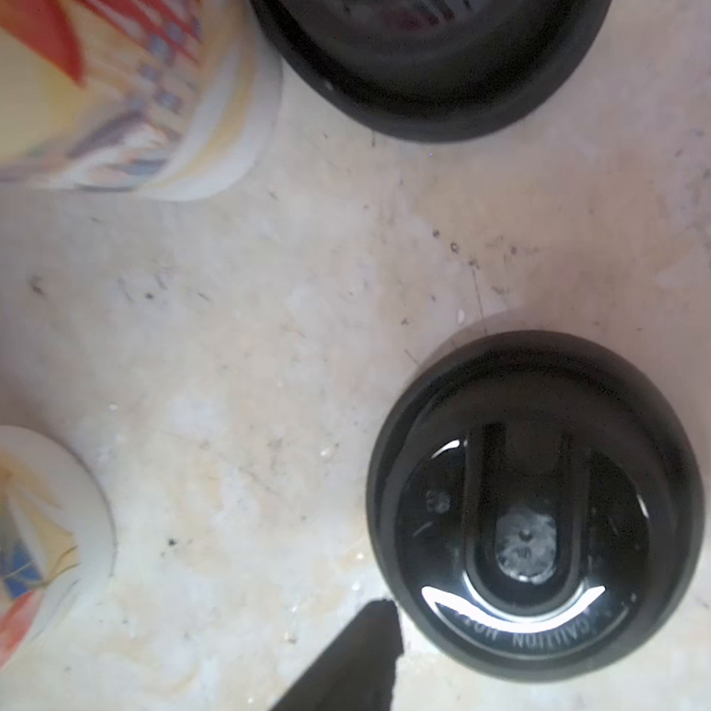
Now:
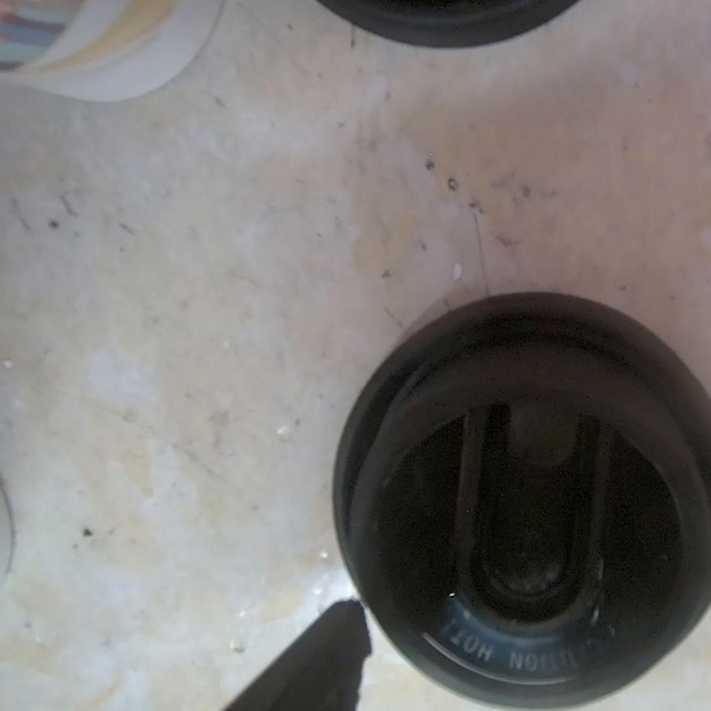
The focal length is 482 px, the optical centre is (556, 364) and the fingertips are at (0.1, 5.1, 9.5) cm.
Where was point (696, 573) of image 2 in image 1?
[666, 564]
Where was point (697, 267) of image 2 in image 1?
[657, 303]
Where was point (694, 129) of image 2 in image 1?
[646, 192]
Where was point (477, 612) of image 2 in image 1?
[484, 598]
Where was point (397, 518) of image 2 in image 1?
[416, 524]
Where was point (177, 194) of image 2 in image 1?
[241, 268]
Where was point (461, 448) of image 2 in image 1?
[465, 462]
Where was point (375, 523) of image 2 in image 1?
[399, 529]
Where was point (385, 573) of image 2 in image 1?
[409, 569]
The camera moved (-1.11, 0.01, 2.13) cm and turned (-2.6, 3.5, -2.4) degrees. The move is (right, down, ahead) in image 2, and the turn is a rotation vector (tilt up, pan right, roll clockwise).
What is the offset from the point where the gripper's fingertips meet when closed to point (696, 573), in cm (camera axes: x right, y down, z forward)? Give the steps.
Same point in image 1: (666, 564)
Lens distortion: small
With the camera's turn undone = (666, 564) rotated by (2.6, -3.5, 2.4) degrees = (626, 540)
Parallax in x = 626 - 696 = -70 px
Pixels from centre = 626 - 556 = 70 px
Depth = (focal length * move right - pixels from centre * move ahead) / parallax = (482 * (-1.11) - 70 * 2.13) / (-70) = (-535.02 - 149.1) / (-70) = -684.12 / (-70) = 9.8 cm
Right of the camera ≈ 2.8 cm
Down from the camera ≈ 3.9 cm
Offset = (right, down, depth) - fingertips = (2.8, 3.9, 9.8) - (0.1, 5.1, 9.5) = (2.7, -1.2, 0.3) cm
Between the fingers? maybe
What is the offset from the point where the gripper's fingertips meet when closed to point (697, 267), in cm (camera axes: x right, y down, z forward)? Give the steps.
Same point in image 1: (657, 303)
Lens distortion: small
With the camera's turn undone = (657, 303) rotated by (2.6, -3.5, 2.4) degrees = (630, 285)
Parallax in x = 630 - 697 = -67 px
Pixels from centre = 630 - 556 = 74 px
Depth = (focal length * move right - pixels from centre * move ahead) / parallax = (482 * (-1.11) - 74 * 2.13) / (-67) = (-535.02 - 157.62) / (-67) = -692.64 / (-67) = 10.3 cm
Right of the camera ≈ 3.0 cm
Down from the camera ≈ -1.9 cm
Offset = (right, down, depth) - fingertips = (3.0, -1.9, 10.3) - (0.1, 5.1, 9.5) = (2.9, -7.0, 0.8) cm
Between the fingers? no
